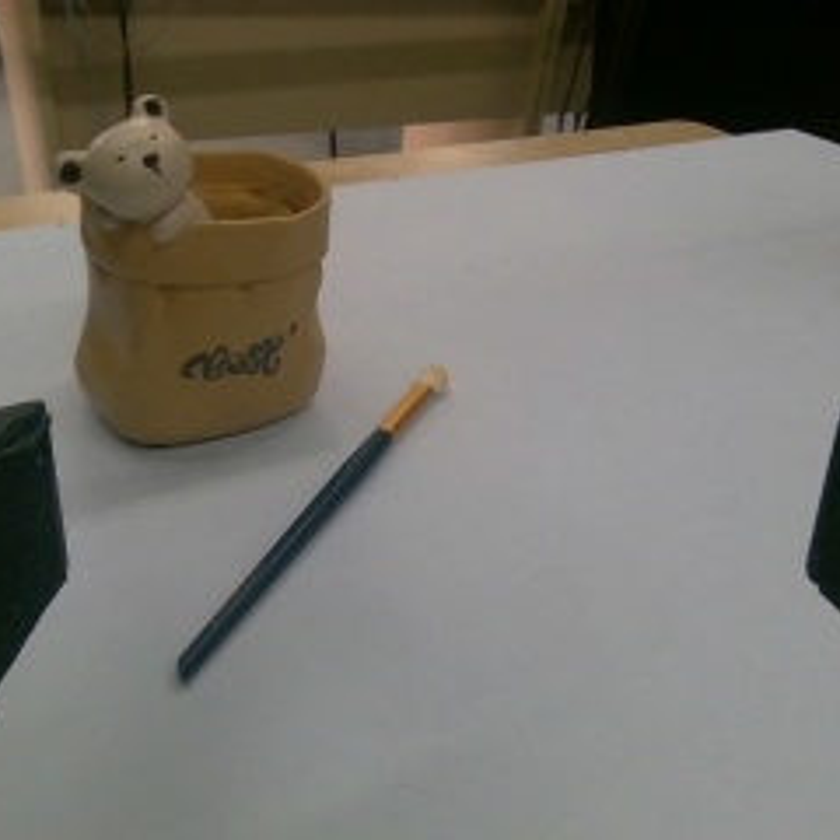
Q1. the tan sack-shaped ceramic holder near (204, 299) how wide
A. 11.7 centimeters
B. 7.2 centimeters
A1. B. 7.2 centimeters

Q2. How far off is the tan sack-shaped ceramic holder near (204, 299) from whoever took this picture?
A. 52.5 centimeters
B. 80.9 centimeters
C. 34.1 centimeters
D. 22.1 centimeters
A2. D. 22.1 centimeters

